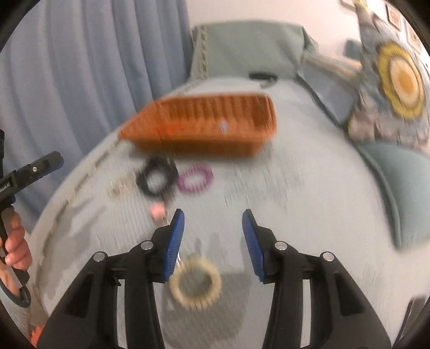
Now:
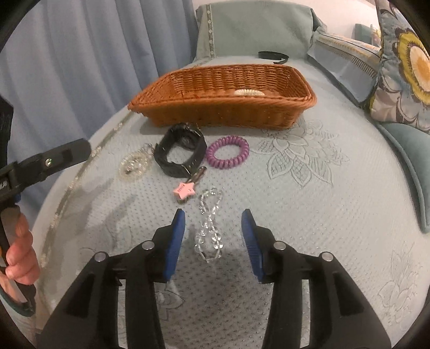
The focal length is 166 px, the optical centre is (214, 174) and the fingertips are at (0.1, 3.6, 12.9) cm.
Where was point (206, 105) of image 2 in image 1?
[183, 137]
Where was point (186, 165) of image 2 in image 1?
[161, 189]
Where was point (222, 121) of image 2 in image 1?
[195, 149]
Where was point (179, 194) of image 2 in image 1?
[154, 215]
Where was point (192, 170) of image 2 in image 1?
[165, 194]
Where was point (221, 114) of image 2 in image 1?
[195, 144]
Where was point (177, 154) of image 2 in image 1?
[154, 179]
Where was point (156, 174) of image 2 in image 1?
[137, 196]
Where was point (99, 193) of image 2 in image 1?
[92, 209]
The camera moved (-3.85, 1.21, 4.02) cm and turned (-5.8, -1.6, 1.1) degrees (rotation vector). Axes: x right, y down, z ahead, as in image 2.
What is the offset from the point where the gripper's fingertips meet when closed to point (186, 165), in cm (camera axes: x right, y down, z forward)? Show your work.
In image 1: (161, 189)
Lens distortion: too large to triangulate
Depth ≈ 18.3 cm
Right of the camera = (x − centre x) × depth ÷ focal length = (186 − 214) × 18.3 ÷ 166 = -3.1 cm
Down from the camera = (y − centre y) × depth ÷ focal length = (165 − 174) × 18.3 ÷ 166 = -1.0 cm
Offset = (right, down, depth) − fingertips = (-3.1, -1.0, 18.3) − (0.1, 3.6, 12.9) = (-3.2, -4.6, 5.4) cm
Would closing now pinch that exact spot? no
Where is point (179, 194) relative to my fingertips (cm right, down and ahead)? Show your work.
In image 1: (154, 215)
Lens distortion: too large to triangulate
Depth ≈ 16.5 cm
Right of the camera ≈ -3.6 cm
Down from the camera ≈ 2.1 cm
Offset = (right, down, depth) − fingertips = (-3.6, 2.1, 16.5) − (0.1, 3.6, 12.9) = (-3.7, -1.5, 3.6) cm
Would closing now pinch that exact spot? no
